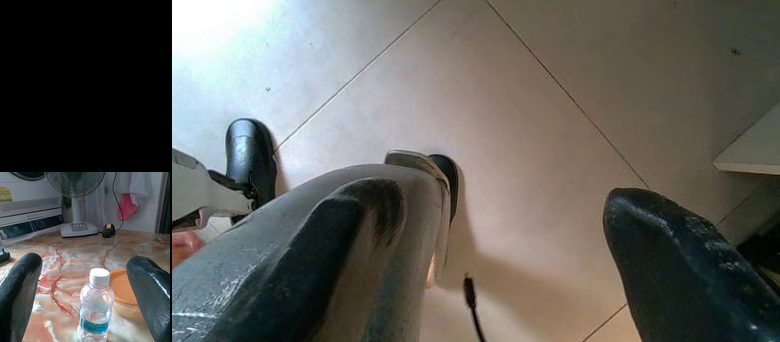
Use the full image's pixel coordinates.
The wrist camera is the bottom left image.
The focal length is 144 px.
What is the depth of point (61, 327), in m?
0.277
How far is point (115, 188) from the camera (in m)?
0.946
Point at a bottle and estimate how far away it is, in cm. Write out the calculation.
Position in the image: (96, 308)
Edges: (80, 304), (113, 306)
Span in the image = √((113 − 80)² + (306 − 304)²) = 33 px
Physical span ≈ 4.8 cm
Depth = focal length × physical span ÷ span in the image = 144 × 4.8 ÷ 33 = 20.9 cm
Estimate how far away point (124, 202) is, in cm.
92.5
